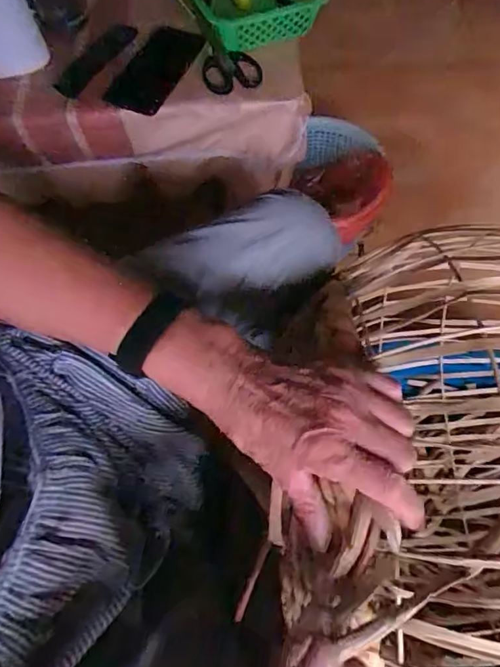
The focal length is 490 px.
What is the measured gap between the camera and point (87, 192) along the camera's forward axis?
735 mm

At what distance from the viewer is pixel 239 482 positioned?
1.866 feet

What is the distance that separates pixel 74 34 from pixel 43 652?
700 millimetres

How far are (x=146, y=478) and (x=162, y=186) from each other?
430 millimetres

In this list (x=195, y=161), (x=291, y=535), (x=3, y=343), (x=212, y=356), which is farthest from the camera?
(x=195, y=161)

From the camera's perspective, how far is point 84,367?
1.516 feet

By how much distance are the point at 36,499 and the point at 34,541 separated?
0.03 m

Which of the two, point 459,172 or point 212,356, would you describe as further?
point 459,172

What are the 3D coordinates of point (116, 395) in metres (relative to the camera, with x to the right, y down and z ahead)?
(-0.121, 0.053, 0.474)

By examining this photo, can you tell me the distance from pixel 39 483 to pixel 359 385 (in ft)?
0.82

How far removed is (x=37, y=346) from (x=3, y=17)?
0.48 metres

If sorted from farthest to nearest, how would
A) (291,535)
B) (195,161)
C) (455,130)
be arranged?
(455,130) → (195,161) → (291,535)

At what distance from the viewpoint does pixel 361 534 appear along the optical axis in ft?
1.09

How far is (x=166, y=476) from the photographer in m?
0.52

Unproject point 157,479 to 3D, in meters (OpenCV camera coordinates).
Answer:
(-0.087, 0.137, 0.508)

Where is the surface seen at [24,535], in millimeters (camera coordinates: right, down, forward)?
(-157, 139, 386)

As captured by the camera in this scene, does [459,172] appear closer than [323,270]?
No

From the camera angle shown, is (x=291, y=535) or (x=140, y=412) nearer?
(x=291, y=535)

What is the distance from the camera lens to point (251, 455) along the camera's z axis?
0.36 meters

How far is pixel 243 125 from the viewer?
2.084ft

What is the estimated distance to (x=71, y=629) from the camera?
1.294 feet

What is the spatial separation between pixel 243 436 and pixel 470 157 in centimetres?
140.1

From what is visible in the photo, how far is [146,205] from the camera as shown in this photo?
75.6 cm
